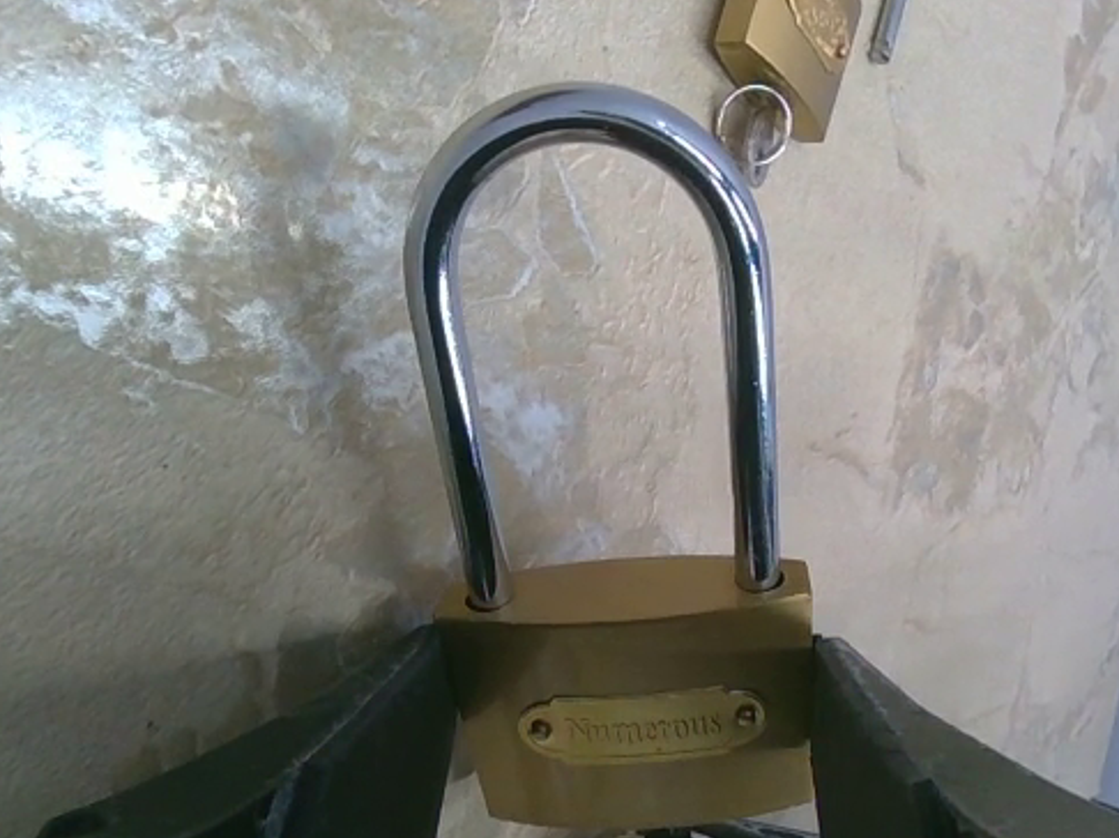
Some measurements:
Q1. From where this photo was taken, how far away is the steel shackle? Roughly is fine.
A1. 10 centimeters

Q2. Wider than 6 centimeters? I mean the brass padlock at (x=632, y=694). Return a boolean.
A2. false

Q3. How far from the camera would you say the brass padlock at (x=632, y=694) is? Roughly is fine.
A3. 13 centimeters

